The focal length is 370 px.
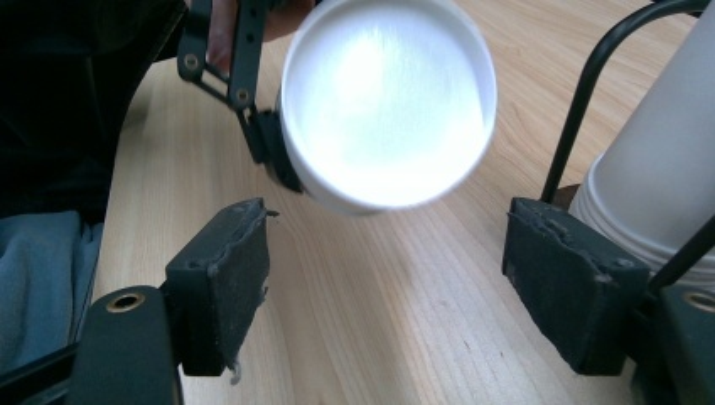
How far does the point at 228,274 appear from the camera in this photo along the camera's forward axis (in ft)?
0.233

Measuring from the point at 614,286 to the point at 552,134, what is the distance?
26.1 centimetres

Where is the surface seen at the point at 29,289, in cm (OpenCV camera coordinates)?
(-19.5, 5.2, 21.7)

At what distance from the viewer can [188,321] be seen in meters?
0.067

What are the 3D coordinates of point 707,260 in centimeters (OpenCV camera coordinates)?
(14.1, 2.3, 14.6)

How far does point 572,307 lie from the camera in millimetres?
72

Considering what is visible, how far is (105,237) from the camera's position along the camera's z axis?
0.898 feet

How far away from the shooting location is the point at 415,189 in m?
0.126

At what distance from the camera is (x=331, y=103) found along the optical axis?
12.5 cm

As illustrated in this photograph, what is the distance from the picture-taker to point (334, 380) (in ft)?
0.615

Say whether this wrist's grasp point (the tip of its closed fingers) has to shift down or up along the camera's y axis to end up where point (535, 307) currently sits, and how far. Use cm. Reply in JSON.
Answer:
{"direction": "down", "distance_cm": 1.8}

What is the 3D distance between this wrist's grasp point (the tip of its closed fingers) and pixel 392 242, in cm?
13.0

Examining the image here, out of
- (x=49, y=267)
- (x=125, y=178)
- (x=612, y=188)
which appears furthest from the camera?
(x=125, y=178)

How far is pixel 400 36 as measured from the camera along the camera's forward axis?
0.122 m

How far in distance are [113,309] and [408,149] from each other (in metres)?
0.097

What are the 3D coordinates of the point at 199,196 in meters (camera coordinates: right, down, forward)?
(-0.124, -0.004, 0.290)

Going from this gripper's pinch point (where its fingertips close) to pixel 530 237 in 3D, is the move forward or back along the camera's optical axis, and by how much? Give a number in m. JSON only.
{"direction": "back", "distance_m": 0.025}

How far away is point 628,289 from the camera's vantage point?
0.212ft

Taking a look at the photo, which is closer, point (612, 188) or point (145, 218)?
point (612, 188)

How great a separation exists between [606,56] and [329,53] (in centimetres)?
10.7

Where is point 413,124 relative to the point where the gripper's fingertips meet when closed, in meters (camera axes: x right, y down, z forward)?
(0.011, -0.034, 0.015)

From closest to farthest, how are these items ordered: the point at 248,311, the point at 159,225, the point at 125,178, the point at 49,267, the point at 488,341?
the point at 248,311
the point at 488,341
the point at 49,267
the point at 159,225
the point at 125,178

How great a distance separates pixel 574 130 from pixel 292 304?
174mm

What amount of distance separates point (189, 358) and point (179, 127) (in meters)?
0.338

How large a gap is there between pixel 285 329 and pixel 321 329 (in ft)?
0.068

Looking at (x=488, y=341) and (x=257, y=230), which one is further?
(x=488, y=341)

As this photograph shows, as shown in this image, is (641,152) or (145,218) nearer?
(641,152)
